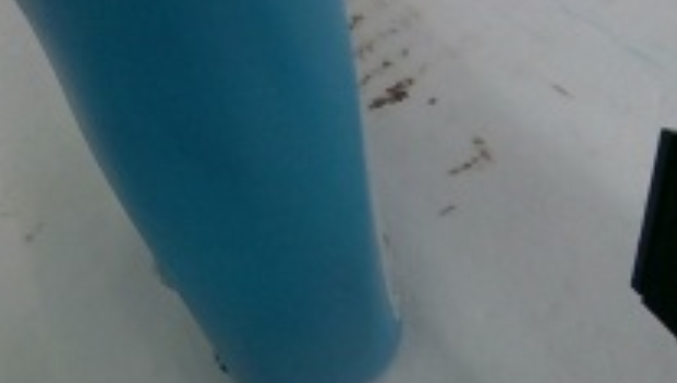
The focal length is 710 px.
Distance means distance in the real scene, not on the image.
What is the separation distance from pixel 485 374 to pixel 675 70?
10.4 cm

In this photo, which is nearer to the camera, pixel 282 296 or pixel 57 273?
pixel 282 296

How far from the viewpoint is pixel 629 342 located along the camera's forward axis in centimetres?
17.2

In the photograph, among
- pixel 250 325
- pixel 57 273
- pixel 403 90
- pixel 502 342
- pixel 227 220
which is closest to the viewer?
pixel 227 220

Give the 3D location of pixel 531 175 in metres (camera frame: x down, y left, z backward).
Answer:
(-0.005, -0.050, -0.198)

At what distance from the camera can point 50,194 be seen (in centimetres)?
21.5

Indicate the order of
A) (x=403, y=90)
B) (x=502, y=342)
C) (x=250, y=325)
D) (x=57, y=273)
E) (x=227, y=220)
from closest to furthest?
(x=227, y=220) < (x=250, y=325) < (x=502, y=342) < (x=57, y=273) < (x=403, y=90)

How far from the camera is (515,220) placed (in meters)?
0.191

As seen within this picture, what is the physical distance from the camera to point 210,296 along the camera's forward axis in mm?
123

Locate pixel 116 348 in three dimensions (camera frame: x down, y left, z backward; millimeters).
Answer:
(41, 58, -184)

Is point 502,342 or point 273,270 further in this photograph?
point 502,342

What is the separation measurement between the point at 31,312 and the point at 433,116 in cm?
12.8

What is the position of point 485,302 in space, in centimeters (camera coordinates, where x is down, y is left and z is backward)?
(2.6, -3.4, -18.0)

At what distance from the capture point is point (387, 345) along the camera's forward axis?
0.162 m

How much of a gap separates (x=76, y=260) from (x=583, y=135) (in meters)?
0.145

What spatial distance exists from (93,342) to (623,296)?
0.130m

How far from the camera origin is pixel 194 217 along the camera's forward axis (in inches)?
4.06

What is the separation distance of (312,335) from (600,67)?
128 mm

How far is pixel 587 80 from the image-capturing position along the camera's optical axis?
0.213m

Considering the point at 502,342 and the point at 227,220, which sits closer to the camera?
the point at 227,220

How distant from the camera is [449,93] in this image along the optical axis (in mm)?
217

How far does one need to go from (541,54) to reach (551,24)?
13mm

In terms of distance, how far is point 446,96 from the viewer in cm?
21.6
